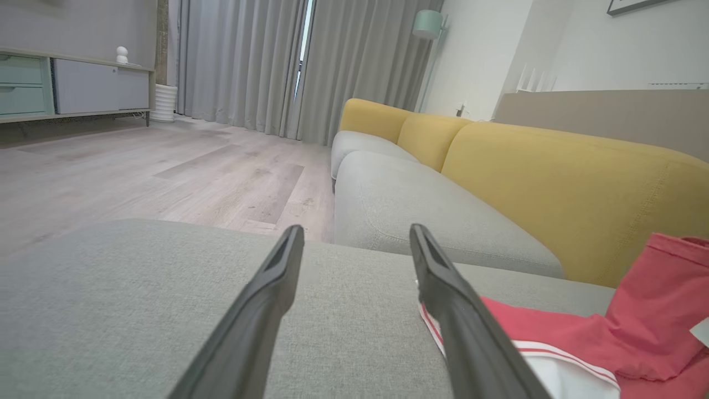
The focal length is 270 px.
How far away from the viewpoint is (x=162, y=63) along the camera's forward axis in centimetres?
259.9

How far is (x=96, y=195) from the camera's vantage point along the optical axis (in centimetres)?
109.7

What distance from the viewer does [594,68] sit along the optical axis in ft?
4.492

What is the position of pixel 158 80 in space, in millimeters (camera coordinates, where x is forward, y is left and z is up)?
(2609, 1937, 1300)

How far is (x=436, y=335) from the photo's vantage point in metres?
0.263

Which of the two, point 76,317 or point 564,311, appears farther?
point 564,311

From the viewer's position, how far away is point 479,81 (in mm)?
2022

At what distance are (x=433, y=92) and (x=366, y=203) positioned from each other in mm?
2697

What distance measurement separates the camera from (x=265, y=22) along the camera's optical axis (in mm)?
3097

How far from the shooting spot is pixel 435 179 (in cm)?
117.5

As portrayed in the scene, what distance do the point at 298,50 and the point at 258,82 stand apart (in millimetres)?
624

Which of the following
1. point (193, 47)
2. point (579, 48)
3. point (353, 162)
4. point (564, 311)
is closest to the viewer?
point (564, 311)

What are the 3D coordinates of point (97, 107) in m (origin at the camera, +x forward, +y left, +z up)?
(1.789, 1.776, 0.715)

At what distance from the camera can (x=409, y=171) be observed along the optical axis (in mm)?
1179

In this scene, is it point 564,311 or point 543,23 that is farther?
point 543,23

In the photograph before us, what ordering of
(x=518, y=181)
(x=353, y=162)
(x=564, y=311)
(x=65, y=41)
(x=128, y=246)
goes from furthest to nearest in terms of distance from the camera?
(x=65, y=41) → (x=353, y=162) → (x=518, y=181) → (x=564, y=311) → (x=128, y=246)

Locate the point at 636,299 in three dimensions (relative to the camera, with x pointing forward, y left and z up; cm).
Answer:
(32.7, -36.1, -11.3)

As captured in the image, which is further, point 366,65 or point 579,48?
point 366,65

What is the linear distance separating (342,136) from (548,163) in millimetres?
1655

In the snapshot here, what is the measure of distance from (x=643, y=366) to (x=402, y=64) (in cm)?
372.8

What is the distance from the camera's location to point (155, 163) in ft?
5.282

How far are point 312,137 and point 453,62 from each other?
74.27 inches

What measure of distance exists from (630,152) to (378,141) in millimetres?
1701
